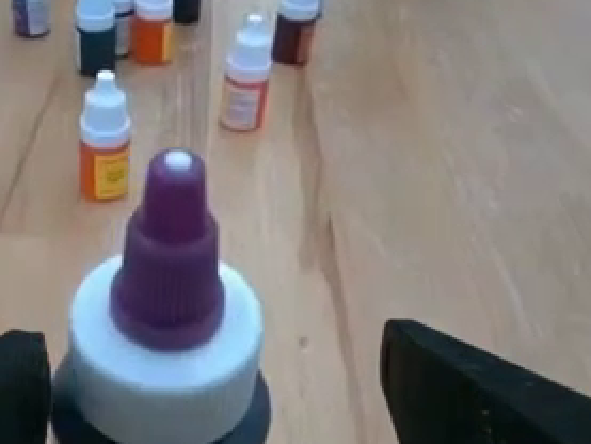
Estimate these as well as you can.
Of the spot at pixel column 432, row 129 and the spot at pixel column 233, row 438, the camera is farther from the spot at pixel column 432, row 129.
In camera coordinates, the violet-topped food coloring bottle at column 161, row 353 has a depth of 9 cm.
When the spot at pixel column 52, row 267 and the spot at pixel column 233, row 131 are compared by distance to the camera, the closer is the spot at pixel column 52, row 267.
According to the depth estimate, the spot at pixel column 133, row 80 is 32 cm from the camera.
